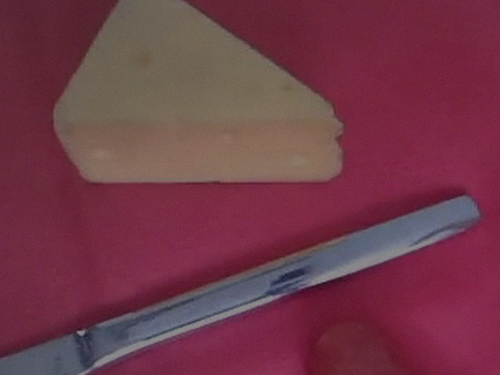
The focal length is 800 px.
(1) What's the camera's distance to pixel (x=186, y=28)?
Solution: It's 21.4cm away.
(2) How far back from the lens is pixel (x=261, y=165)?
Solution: Looks like 21.9cm.
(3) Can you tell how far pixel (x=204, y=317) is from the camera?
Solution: The camera is 20.9cm from pixel (x=204, y=317).
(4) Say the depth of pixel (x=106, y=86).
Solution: About 20.8cm.
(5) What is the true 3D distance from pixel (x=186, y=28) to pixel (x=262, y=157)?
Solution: Looks like 3.8cm.
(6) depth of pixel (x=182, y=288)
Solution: About 21.4cm.
